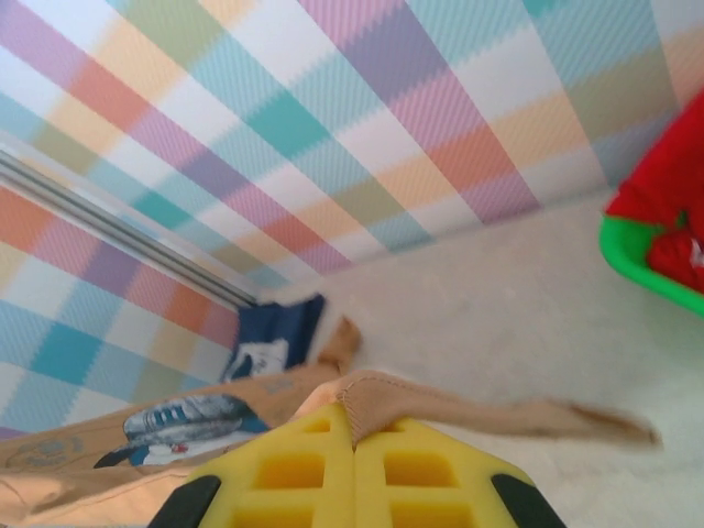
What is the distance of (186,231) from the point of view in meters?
0.836

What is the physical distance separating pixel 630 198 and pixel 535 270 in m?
0.164

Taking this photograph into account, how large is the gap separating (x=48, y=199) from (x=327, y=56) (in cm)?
59.3

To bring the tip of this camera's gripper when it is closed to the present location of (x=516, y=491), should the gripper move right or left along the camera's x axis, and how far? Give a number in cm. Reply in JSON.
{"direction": "right", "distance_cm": 2.2}

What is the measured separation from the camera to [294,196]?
694 mm

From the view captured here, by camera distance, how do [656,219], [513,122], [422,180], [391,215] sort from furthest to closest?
[391,215]
[422,180]
[513,122]
[656,219]

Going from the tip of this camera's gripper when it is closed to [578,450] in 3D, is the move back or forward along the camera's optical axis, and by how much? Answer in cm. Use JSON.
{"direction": "forward", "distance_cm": 33.8}

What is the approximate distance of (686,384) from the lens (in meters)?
0.401

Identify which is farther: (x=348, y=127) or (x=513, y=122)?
(x=348, y=127)

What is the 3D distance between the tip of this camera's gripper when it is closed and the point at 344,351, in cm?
62.2

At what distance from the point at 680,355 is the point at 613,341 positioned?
0.059 m

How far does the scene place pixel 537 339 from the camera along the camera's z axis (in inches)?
20.36

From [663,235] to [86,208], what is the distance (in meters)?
0.885

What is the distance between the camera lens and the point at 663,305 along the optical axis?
44.6 cm

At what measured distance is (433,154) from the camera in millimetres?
571

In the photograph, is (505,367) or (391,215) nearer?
(505,367)

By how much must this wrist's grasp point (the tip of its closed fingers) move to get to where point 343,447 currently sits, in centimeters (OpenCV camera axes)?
(-0.2, -0.5, -2.1)

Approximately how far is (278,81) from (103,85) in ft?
0.798

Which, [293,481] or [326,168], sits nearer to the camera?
[293,481]

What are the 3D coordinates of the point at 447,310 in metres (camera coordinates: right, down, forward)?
(0.145, 0.066, 0.626)

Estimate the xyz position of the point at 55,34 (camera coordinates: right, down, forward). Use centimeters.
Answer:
(-34.7, -27.5, 51.0)

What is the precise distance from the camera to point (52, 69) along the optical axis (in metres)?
0.556

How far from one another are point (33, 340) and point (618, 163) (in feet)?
2.976

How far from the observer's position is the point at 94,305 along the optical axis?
0.792 m

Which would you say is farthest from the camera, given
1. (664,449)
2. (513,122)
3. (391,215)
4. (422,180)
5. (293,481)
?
(391,215)

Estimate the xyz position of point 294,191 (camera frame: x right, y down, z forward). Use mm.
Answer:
(-83, -116, 683)

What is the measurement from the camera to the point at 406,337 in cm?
65.1
